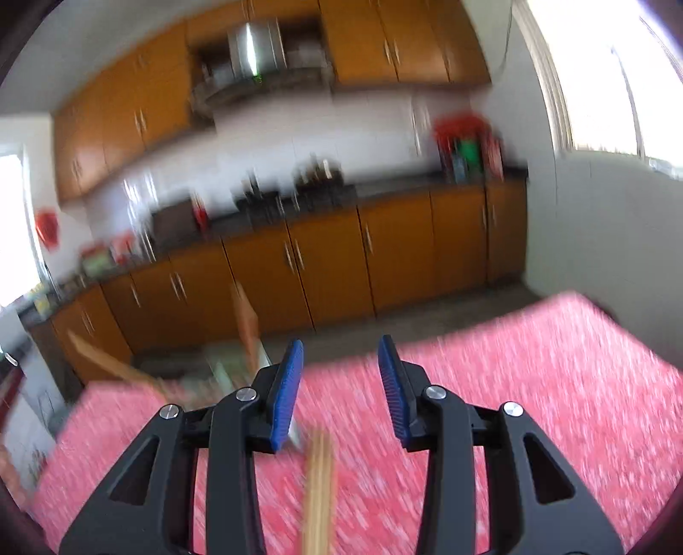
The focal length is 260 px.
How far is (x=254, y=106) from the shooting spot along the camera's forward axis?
1.597 meters

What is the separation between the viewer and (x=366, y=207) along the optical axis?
1.381m

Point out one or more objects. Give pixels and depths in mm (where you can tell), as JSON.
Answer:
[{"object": "green holder", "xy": [230, 366]}, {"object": "chopsticks", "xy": [319, 491], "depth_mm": 234}]

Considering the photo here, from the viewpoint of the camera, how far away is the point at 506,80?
1130 millimetres

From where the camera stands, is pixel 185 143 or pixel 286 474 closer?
pixel 286 474

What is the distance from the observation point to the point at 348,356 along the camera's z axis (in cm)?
142.9

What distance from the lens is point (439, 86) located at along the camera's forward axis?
4.631 ft

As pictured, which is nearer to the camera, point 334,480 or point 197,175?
point 334,480

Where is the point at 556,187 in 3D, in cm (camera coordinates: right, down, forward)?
(128.7, -54.0, 111.1)

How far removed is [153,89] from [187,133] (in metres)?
0.478

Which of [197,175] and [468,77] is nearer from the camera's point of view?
[468,77]

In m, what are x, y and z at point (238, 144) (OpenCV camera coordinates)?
(-0.766, -0.996, 1.697)

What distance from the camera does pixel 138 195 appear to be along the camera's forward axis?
67.94 inches

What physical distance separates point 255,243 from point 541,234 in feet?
5.929

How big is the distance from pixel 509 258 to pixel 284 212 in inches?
59.78

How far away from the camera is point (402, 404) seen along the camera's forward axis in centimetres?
7.5

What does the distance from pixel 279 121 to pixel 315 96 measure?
0.329 metres

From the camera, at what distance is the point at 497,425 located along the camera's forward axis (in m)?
0.062
